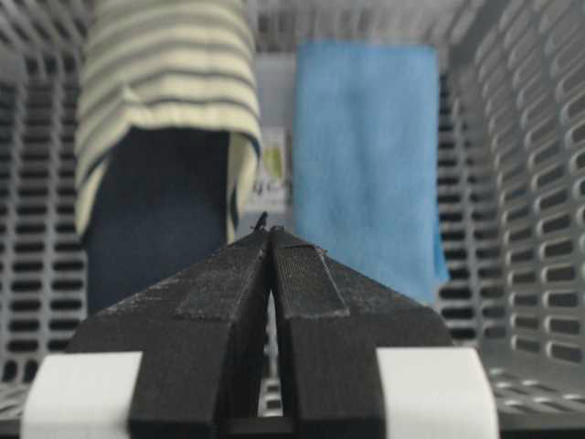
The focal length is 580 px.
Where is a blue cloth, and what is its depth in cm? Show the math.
Position in the image: (364, 151)
Opposite edges: (295, 175), (435, 169)
Size in pixels = √((435 - 295)² + (175 - 169)²) = 140 px
True size ≈ 8.2 cm
Depth = focal length · true size / size in pixels = 580 · 8.2 / 140 = 34.0 cm
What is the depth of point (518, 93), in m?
0.397
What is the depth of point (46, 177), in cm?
44.5
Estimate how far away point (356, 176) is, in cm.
33.7
